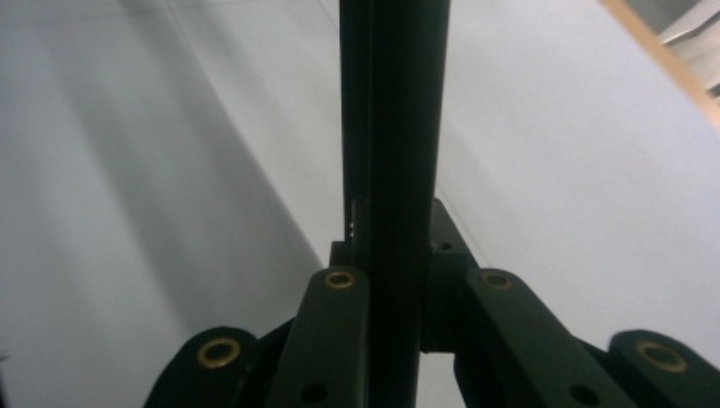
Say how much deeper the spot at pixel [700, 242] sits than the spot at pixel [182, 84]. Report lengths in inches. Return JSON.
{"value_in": 2.6}
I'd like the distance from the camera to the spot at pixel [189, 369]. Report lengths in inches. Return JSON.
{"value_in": 2.1}
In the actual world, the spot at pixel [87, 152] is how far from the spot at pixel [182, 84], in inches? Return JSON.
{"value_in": 2.2}
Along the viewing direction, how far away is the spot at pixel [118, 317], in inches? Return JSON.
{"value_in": 5.6}
